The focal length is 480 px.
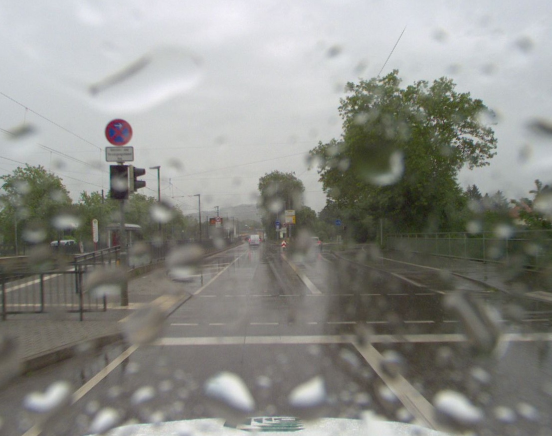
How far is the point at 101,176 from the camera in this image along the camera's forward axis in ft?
34.0

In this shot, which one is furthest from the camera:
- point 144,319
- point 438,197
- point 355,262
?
point 438,197

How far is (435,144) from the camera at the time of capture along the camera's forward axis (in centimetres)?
3444

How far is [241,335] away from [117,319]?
2618 mm

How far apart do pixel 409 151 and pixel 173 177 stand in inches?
1047

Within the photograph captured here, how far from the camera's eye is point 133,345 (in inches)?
265

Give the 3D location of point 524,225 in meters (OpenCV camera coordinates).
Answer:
(8.97, 0.30, 17.93)

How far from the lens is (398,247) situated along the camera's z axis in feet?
120

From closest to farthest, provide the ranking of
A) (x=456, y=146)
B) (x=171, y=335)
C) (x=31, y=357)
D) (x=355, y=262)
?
(x=31, y=357) → (x=171, y=335) → (x=355, y=262) → (x=456, y=146)

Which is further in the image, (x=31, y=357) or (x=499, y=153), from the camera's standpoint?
(x=499, y=153)

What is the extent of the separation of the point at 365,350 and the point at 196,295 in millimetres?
6800

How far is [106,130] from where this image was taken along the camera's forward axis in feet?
33.4

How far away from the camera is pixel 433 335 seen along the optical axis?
288 inches

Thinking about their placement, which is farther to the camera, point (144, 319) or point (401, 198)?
point (401, 198)

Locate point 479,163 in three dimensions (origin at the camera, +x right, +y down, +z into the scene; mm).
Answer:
(15687, -4112, 38334)

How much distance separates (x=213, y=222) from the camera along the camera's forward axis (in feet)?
183

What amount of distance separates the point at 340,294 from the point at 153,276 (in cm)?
3199

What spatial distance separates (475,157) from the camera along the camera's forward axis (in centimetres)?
3767

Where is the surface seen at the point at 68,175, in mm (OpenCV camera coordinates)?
(-4470, -886, 10203)

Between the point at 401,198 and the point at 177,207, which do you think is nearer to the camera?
the point at 177,207

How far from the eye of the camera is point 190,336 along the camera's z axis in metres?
7.36

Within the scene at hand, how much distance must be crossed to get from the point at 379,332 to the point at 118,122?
697 cm

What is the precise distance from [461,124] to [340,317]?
3236 cm
